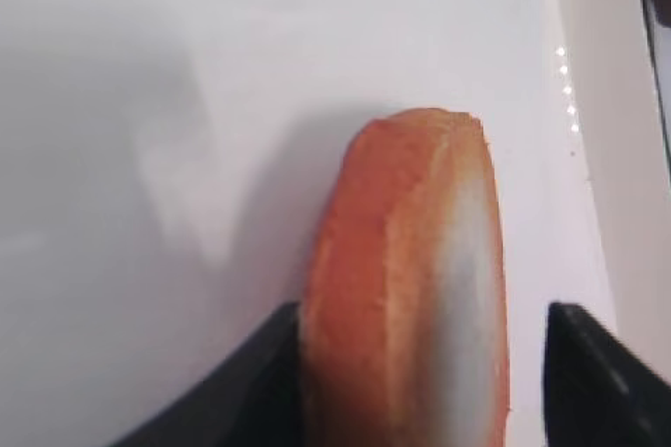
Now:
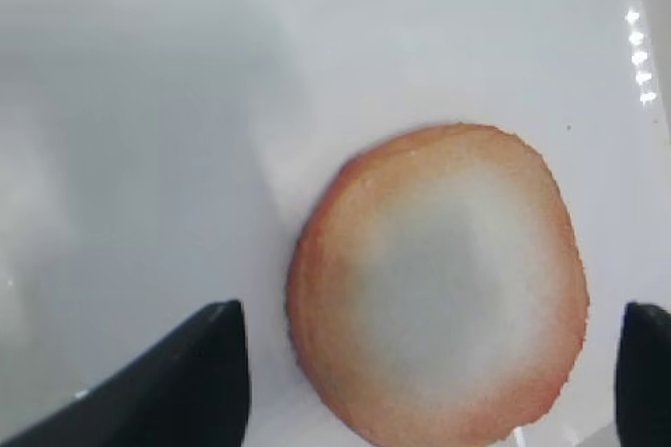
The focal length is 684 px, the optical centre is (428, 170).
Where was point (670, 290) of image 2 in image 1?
hidden
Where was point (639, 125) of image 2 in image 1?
[555, 157]
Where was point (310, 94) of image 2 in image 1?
[130, 92]
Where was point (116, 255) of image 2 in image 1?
out of view
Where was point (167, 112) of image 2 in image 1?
out of view
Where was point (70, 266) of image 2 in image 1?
out of view
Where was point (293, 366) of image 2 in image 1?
out of view
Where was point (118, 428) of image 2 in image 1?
on the gripper
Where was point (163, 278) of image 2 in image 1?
out of view
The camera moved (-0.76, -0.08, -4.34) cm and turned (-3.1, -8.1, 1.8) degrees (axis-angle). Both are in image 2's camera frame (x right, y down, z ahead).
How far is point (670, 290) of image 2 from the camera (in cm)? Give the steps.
Match in image 1: hidden, so can't triangulate
Estimated depth ~ 25.9 cm
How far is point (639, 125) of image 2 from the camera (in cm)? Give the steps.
Match in image 1: (555, 157)
Lens distortion: small
Corrected for the turn = (555, 157) rotated by (3.1, 8.1, -1.8) degrees = (658, 113)
Parallax in x = 658 - 639 = 19 px
Pixels from centre = 658 - 428 = 230 px
Depth = (focal length * move right - pixels from centre * move ahead) / parallax = (684 * (-0.76) - 230 * (-4.34)) / 19 = (-519.84 - (-998.2)) / 19 = 478.36 / 19 = 25.2 cm
